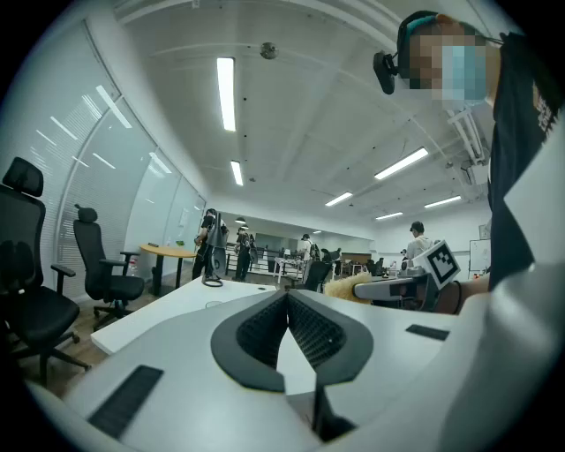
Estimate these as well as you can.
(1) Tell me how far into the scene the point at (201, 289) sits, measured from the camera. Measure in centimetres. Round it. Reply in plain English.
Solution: The point at (201, 289) appears at a camera distance of 69 cm.
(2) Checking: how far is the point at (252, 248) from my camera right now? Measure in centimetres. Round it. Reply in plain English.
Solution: From the lens, the point at (252, 248) is about 373 cm away.
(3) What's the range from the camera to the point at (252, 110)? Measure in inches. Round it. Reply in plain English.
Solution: Looking through the camera, the point at (252, 110) is about 93 in away.
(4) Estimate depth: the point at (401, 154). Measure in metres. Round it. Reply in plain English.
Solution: The distance from the camera to the point at (401, 154) is 2.50 m.
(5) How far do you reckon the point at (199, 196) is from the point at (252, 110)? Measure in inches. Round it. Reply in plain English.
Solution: Measured in 3D, the distance from the point at (199, 196) to the point at (252, 110) is 118 in.
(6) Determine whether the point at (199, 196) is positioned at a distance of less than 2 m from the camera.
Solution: No.
